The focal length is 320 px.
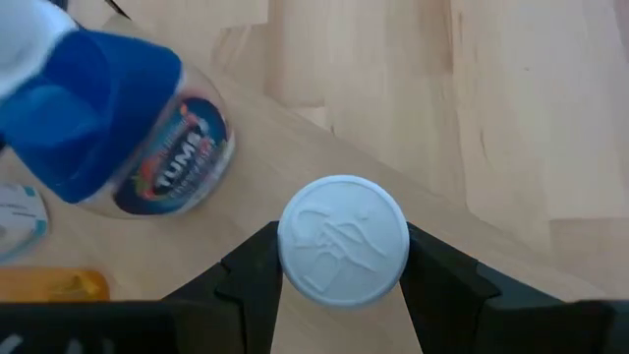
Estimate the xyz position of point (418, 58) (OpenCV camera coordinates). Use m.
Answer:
(0.078, -0.090, 0.235)

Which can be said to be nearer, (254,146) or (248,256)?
(248,256)

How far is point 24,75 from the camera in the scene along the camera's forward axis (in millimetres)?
137

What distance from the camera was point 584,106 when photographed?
0.210 metres

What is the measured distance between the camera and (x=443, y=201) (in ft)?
0.544

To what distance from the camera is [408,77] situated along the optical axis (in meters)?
0.232

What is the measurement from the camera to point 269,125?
7.41 inches

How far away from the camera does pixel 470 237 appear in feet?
0.521

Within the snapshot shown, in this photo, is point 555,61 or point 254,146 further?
point 555,61

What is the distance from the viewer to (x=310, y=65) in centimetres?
24.6

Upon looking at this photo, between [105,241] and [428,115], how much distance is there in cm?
22.1

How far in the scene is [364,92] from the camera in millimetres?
234

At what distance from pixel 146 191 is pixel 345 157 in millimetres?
100

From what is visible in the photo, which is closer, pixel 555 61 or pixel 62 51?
pixel 62 51

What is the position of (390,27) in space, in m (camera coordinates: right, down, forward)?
(0.061, -0.117, 0.244)

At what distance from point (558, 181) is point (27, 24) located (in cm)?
29.3

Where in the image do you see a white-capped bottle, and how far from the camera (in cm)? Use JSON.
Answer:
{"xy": [343, 250], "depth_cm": 8.8}

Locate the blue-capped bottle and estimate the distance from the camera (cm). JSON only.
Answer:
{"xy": [108, 128], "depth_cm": 10.6}

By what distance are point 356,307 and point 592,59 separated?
0.826ft
